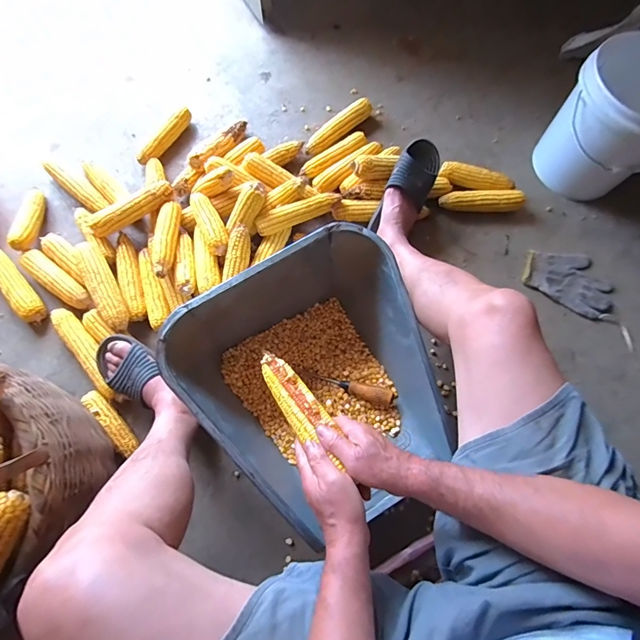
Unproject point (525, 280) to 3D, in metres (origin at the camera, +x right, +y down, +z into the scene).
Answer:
(0.517, -0.100, 0.958)

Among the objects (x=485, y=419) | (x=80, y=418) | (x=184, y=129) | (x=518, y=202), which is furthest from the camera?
(x=184, y=129)

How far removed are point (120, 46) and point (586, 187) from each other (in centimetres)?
149.2

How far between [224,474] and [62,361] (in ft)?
1.495

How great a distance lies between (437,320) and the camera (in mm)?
631

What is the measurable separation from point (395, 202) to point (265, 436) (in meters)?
0.589

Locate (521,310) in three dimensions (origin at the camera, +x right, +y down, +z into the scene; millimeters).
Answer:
(257, -12, 487)

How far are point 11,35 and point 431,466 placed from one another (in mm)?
1793

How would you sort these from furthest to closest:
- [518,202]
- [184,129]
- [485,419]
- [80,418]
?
[184,129]
[518,202]
[80,418]
[485,419]

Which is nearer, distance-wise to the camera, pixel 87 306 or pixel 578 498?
pixel 578 498

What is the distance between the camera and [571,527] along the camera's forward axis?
33.8cm

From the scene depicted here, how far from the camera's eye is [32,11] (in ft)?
4.270

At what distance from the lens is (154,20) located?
4.289 feet

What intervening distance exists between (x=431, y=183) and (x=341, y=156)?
0.827ft

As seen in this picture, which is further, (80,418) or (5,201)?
(5,201)

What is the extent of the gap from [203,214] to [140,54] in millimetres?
801

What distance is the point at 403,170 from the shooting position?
2.896ft

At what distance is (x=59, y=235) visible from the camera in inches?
37.36

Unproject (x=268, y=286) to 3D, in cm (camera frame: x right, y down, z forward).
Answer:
(-11.4, -7.4, 83.7)

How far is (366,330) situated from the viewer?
32.70 inches

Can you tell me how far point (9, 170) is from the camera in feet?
3.412

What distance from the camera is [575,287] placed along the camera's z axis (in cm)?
95.5
